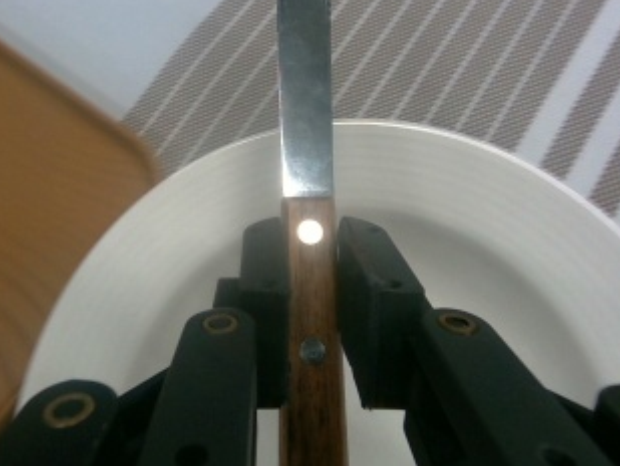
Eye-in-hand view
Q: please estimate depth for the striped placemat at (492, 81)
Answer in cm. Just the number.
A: 19.9
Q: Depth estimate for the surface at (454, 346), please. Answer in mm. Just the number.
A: 66
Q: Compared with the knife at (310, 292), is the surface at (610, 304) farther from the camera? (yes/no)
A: Yes.
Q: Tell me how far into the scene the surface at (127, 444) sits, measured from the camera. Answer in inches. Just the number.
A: 2.3
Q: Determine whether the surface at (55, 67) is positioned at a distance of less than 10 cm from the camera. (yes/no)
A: No.
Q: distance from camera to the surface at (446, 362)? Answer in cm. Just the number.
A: 6.3
